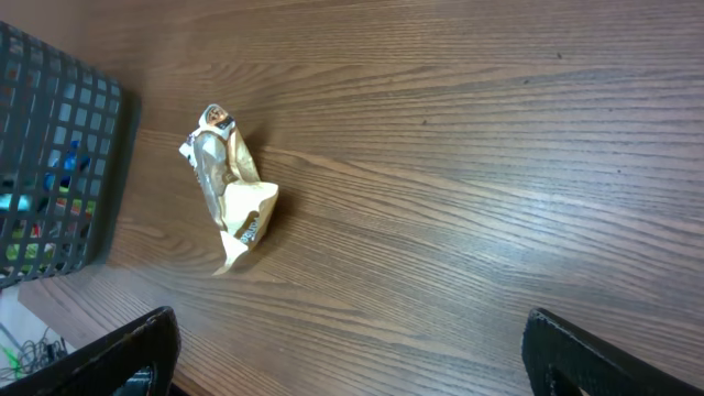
> Estimate depth: point (590, 320).
a: 29.8 cm
b: 54.8 cm
a
> Estimate depth: point (452, 131).
a: 18.0 cm
b: 37.6 cm
b
> Estimate depth: point (652, 349).
a: 27.7 cm
b: 44.7 cm
a
> Estimate depth: point (140, 85).
a: 67.3 cm
b: 140.4 cm
c: 292.9 cm
d: 32.3 cm
a
> Estimate depth: point (138, 163).
a: 64.4 cm
b: 106.4 cm
c: 39.0 cm
a
> Estimate depth: point (128, 156).
a: 65.3 cm
b: 43.5 cm
c: 28.9 cm
a
